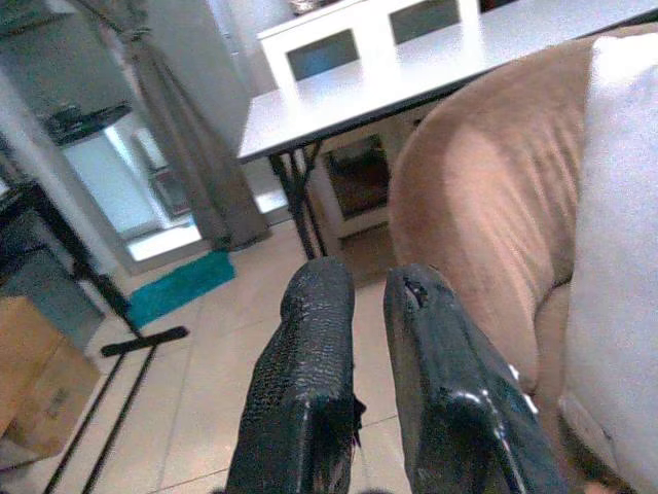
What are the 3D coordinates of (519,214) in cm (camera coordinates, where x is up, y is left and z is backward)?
(5.0, -29.0, -64.7)

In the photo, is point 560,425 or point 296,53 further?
point 296,53

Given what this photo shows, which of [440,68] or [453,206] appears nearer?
[453,206]

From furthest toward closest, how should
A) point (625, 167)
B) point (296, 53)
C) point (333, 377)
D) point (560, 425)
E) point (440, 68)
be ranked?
point (296, 53)
point (440, 68)
point (560, 425)
point (625, 167)
point (333, 377)

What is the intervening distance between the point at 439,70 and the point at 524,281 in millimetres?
512

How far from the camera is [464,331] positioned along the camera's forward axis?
0.221ft

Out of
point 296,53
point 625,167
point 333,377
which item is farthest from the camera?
point 296,53

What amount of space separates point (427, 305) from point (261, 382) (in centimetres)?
3.1

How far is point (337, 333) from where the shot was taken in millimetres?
67

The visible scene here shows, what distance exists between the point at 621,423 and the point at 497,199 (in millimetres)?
329

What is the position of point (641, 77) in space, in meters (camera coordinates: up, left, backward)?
(0.145, -0.263, -0.355)

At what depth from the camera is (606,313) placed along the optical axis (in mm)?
391

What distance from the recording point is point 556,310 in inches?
27.31

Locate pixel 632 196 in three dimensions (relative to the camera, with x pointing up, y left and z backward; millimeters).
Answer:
(43, -255, -353)

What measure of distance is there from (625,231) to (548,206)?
0.33 metres

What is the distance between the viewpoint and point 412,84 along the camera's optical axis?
0.85m

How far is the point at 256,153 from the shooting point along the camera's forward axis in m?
0.81

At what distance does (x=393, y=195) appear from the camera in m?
0.62

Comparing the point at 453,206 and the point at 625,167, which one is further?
the point at 453,206

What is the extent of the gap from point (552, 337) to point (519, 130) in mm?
332

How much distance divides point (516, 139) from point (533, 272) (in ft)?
0.70

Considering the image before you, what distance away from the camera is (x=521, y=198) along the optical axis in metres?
0.66

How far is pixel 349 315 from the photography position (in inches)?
2.96
